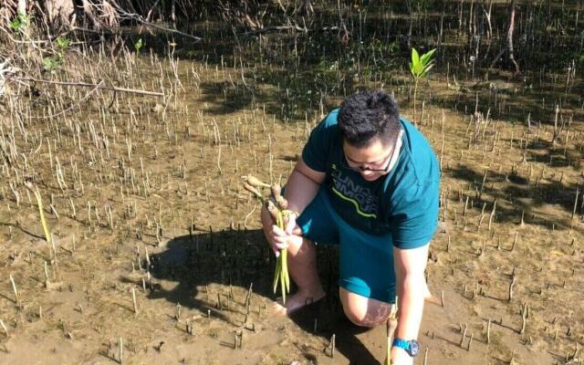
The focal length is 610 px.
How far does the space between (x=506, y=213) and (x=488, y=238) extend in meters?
0.31

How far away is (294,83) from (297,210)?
3.34m

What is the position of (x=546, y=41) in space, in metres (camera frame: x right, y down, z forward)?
(2.73, -1.51, 6.59)

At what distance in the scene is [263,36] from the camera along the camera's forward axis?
7344 millimetres

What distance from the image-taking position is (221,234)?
3537 millimetres

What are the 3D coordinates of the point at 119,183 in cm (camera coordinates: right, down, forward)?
(-116, 1, 411)

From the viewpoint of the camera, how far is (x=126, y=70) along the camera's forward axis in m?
6.29

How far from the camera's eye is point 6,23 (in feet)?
21.2

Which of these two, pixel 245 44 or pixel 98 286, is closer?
pixel 98 286

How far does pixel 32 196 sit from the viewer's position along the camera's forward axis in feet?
13.0

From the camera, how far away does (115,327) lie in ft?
9.37

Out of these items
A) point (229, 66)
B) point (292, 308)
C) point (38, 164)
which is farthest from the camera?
point (229, 66)

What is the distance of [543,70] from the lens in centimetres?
593

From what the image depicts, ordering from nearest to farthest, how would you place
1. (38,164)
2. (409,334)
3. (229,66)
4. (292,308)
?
(409,334) < (292,308) < (38,164) < (229,66)

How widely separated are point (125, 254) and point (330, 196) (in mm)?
1281

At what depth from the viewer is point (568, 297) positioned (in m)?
3.00

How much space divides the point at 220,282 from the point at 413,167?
1292 millimetres

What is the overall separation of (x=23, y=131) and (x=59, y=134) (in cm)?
27

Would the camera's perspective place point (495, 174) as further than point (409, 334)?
Yes

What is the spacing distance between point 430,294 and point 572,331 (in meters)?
0.65

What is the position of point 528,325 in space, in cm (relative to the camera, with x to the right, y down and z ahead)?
(109, 66, 283)

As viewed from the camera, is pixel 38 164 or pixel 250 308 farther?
pixel 38 164

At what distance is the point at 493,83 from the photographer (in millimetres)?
5723
